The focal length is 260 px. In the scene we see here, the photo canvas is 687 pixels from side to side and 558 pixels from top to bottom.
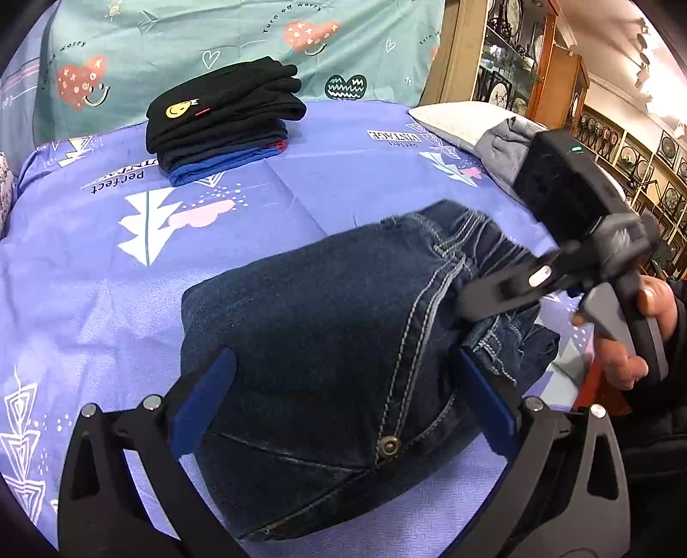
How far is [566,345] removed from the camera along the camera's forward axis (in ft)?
0.605

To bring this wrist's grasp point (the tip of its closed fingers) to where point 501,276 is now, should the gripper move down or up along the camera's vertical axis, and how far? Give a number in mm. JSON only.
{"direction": "up", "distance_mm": 34}

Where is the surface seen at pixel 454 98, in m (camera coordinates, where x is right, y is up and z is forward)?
(0.472, 0.745, 0.871)

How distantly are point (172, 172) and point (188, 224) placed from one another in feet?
0.369

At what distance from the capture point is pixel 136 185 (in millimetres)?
295

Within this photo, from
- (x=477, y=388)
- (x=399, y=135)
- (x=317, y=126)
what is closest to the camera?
(x=477, y=388)

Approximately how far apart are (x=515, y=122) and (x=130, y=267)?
79.8 cm

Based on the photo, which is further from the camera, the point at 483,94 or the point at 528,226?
the point at 483,94

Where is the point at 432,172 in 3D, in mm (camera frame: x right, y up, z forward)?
(188, 213, 507)

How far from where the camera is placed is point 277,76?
333 mm

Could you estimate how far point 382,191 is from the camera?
1.284ft

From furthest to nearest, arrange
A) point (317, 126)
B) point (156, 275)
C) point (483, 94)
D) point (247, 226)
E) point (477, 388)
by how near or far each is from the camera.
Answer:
1. point (483, 94)
2. point (317, 126)
3. point (247, 226)
4. point (156, 275)
5. point (477, 388)

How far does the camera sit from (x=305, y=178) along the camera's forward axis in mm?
380

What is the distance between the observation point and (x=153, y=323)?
18.3 centimetres

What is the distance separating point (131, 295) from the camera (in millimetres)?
194

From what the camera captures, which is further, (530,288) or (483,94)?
(483,94)

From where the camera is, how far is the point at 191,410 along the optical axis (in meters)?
0.066

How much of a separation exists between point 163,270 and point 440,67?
47.55 inches

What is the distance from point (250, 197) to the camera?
0.329 meters

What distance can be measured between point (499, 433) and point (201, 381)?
0.102 metres

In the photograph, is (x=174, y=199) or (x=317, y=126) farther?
(x=317, y=126)

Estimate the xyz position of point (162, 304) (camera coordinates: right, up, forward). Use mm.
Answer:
(-163, -28, 198)

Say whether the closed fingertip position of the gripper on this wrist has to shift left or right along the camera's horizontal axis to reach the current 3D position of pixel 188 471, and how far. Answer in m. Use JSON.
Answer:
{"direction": "left", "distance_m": 0.098}

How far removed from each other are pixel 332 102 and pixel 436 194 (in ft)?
1.303

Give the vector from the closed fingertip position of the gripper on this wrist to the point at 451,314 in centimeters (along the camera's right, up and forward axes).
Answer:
(4.7, 1.7, -2.4)

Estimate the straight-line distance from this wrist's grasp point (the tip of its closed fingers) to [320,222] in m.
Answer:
0.204
